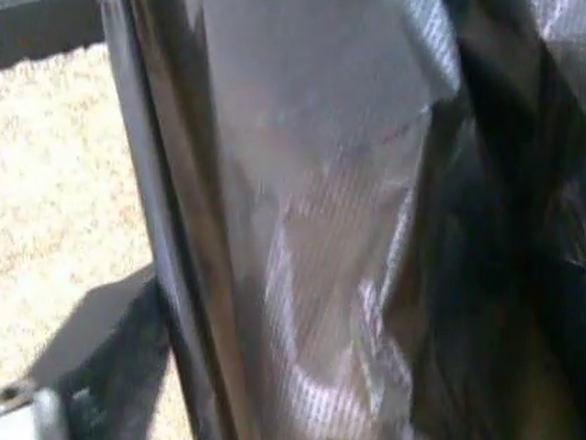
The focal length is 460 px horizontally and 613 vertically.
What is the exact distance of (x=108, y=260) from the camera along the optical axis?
1.183 feet

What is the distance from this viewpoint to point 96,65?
16.47 inches

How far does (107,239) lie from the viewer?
0.366 metres

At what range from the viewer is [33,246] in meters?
0.360

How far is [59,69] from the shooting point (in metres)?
0.414

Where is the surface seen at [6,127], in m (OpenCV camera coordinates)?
(-0.234, -0.056, 0.392)

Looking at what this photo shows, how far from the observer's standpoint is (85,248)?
363 mm

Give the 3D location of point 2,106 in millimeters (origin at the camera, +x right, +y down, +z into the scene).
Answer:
(-240, -70, 398)

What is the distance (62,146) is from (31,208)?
4.6 cm

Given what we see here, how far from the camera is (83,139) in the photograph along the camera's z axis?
39.5 centimetres

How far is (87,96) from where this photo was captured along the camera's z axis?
1.339 ft

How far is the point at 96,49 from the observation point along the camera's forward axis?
42.3 cm

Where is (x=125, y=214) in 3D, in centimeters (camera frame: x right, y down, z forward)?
(-13.3, -0.3, 37.5)
